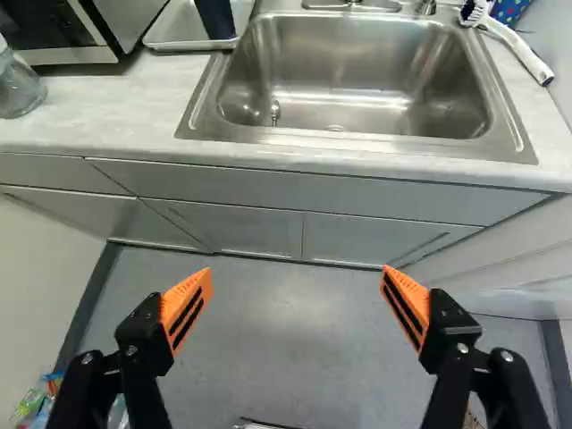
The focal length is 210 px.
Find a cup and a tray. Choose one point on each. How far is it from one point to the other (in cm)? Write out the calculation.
Cup: at (215, 17), depth ≈ 46.0 cm
Tray: at (178, 27), depth ≈ 50.5 cm
Gap in the image plane ≈ 11.1 cm
Depth gap = 50.5 - 46.0 = 4.5 cm
Distance = √(gap in the image plane² + depth gap²) = √(11.1² + 4.5²) = 12.0 cm
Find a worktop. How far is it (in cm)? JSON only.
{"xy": [102, 98], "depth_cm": 43.9}
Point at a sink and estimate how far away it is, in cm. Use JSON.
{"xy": [357, 71], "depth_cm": 64.5}
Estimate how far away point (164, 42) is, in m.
0.469
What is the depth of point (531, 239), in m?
0.445
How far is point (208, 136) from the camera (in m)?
0.388
